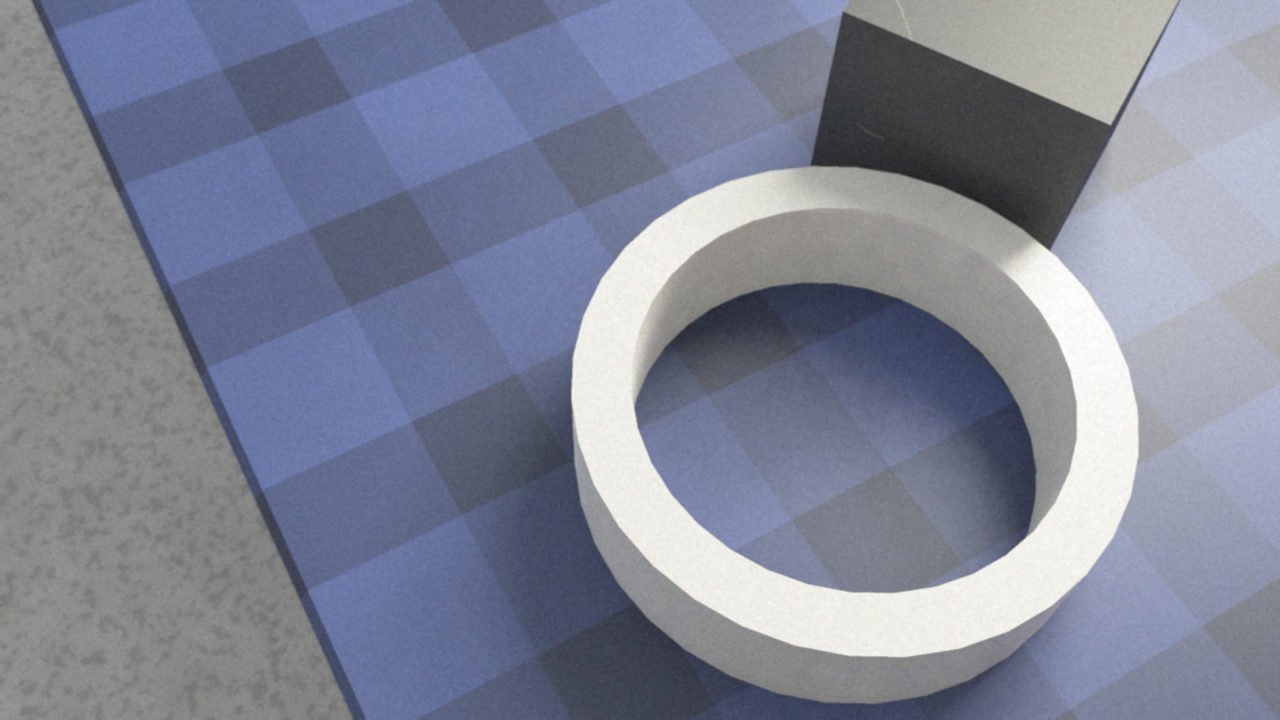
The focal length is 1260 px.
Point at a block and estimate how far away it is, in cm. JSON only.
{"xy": [987, 96], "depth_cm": 22.1}
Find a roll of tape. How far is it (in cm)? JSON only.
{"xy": [924, 270], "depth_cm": 24.2}
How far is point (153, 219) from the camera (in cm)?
25.9
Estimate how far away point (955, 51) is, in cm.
21.9
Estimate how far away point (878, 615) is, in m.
0.192
